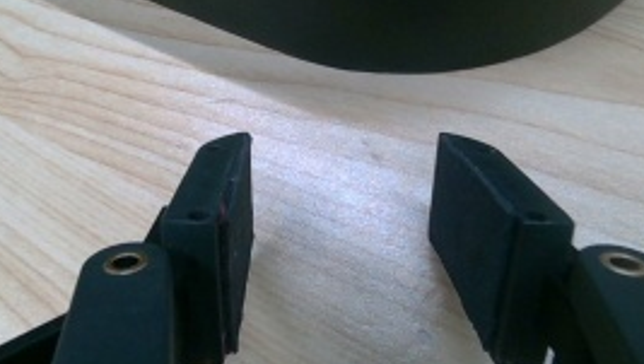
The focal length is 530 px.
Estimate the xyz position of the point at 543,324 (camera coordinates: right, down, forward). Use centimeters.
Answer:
(3.1, 2.0, 7.4)

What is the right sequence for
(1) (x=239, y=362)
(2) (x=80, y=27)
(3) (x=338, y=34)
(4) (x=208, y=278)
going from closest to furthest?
(4) (x=208, y=278) < (1) (x=239, y=362) < (3) (x=338, y=34) < (2) (x=80, y=27)

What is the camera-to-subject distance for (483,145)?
0.089 metres

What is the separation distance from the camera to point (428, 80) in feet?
0.429

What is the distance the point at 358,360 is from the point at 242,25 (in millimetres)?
88

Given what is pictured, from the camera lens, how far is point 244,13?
132 millimetres

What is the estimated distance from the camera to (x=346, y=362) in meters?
0.101

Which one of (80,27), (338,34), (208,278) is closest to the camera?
(208,278)

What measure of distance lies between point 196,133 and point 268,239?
0.035m

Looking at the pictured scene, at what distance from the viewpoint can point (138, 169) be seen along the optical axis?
0.126m

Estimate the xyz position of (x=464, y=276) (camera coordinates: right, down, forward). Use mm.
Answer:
(23, 15, 88)

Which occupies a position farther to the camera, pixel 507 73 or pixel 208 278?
pixel 507 73

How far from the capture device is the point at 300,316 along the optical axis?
0.348 ft

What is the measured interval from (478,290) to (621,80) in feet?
0.254

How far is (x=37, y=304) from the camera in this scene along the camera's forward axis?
0.367 ft

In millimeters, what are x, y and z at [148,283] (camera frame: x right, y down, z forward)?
(-21, 12, 64)

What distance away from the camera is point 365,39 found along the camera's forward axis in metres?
0.122

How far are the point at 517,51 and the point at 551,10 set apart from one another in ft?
0.042

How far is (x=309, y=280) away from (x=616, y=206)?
0.065 meters

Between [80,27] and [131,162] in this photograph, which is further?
[80,27]

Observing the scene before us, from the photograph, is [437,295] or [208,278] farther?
[437,295]

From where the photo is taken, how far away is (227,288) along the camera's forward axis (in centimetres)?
7.5
